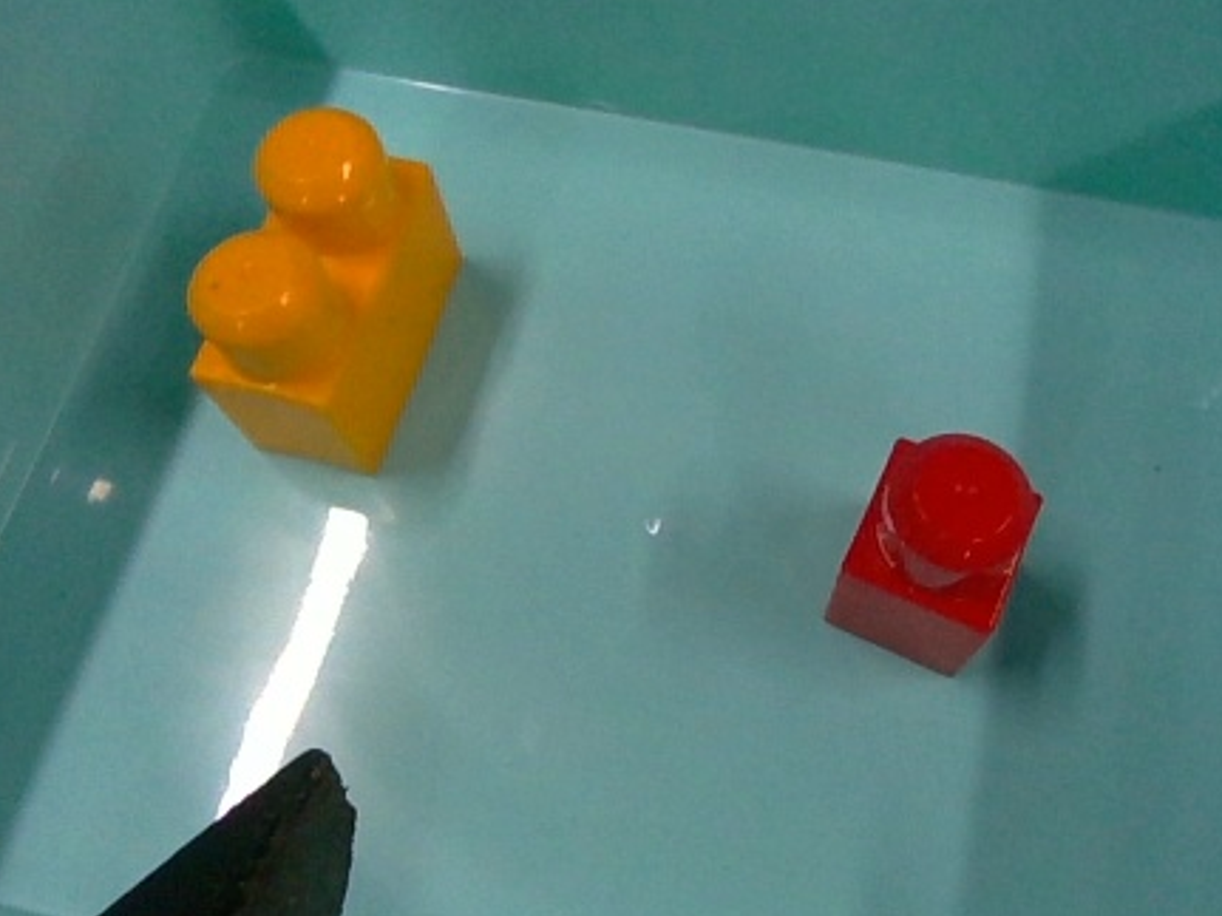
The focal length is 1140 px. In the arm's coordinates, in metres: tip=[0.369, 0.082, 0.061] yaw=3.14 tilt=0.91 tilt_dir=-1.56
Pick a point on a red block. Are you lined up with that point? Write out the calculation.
Red block: at (931, 548)
Going straight down, the gripper lands at: (769, 870)
Offset right in the image ≈ 0.026 m
Offset up in the image ≈ 0.050 m
Image right, in the arm's axes = (cos(yaw), sin(yaw)) = (cos(3.14), sin(3.14)) = (-1.000, 0.002)
Image up, in the arm's axes = (-sin(yaw), cos(yaw)) = (-0.002, -1.000)
Move = offset right × image right + offset up × image up = 0.026 × (-1.000, 0.002) + 0.050 × (-0.002, -1.000) = (-0.026, -0.050) m
Target = tip + move = (0.369, 0.082) + (-0.026, -0.050) = (0.343, 0.032) m
Length of the move = √((-0.026)² + (-0.050)²) = 0.056 m
Lined up (within 0.02 m)? 0.056 ≥ 0.02, so no
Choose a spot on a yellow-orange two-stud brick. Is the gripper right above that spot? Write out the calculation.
Yellow-orange two-stud brick: at (324, 319)
Going straight down, the gripper lands at: (769, 870)
Offset right in the image ≈ -0.087 m
Offset up in the image ≈ 0.097 m
Image right, in the arm's axes = (cos(yaw), sin(yaw)) = (cos(3.14), sin(3.14)) = (-1.000, 0.002)
Image up, in the arm's axes = (-sin(yaw), cos(yaw)) = (-0.002, -1.000)
Move = offset right × image right + offset up × image up = -0.087 × (-1.000, 0.002) + 0.097 × (-0.002, -1.000) = (0.087, -0.097) m
Target = tip + move = (0.369, 0.082) + (0.087, -0.097) = (0.456, -0.015) m
Length of the move = √(0.087² + (-0.097)²) = 0.130 m
Lined up (within 0.02 m)? 0.130 ≥ 0.02, so no
